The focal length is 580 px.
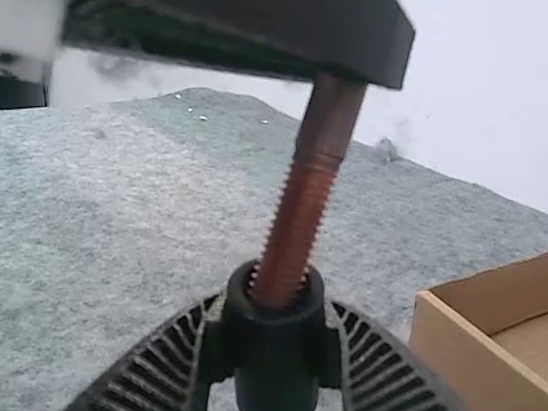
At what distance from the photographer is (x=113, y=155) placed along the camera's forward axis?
0.494 m

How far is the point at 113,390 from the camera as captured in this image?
0.306ft

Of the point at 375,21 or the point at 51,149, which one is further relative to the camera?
the point at 51,149

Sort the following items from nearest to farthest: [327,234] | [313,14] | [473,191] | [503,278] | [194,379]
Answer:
1. [313,14]
2. [194,379]
3. [503,278]
4. [327,234]
5. [473,191]

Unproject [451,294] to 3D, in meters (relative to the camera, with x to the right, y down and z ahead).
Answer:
(0.081, 0.041, 0.263)

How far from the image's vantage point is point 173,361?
0.103 meters

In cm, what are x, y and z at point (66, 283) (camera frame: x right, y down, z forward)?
(-10.7, 4.0, 31.2)

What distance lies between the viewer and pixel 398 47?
0.309ft

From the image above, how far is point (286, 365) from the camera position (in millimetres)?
118

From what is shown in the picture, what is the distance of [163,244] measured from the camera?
1.174 ft

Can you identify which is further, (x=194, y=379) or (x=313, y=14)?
(x=194, y=379)

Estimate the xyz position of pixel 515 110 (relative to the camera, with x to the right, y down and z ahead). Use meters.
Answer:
(0.194, -0.077, 0.456)

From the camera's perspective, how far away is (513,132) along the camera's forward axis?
461mm

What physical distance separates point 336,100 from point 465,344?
15.5cm

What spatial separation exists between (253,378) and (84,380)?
0.150m

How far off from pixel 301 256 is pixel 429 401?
0.036 meters

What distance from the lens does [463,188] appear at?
1.610 feet

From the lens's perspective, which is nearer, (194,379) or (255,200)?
(194,379)

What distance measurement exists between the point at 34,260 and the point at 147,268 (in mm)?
61

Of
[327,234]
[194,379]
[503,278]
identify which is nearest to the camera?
[194,379]

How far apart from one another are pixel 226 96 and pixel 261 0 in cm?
66.6

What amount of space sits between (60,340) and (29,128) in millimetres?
325

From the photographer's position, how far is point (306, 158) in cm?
11.0
